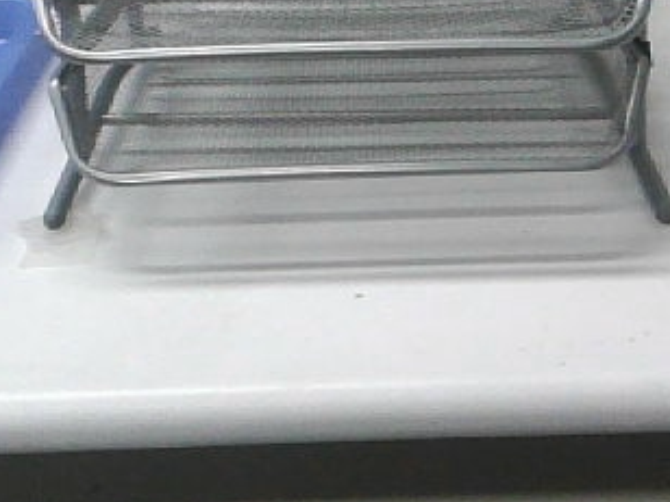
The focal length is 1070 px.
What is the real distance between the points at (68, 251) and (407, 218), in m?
0.157
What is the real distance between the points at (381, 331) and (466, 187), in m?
0.129
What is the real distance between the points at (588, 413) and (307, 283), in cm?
13.3
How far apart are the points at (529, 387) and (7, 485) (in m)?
0.337
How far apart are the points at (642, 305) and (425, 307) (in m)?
0.089
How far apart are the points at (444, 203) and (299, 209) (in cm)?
7.1
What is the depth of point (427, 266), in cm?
47.0
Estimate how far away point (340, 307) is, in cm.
44.1
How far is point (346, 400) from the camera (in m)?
0.390
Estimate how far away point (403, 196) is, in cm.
53.2
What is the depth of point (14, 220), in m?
0.515
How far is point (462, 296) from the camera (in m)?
0.446
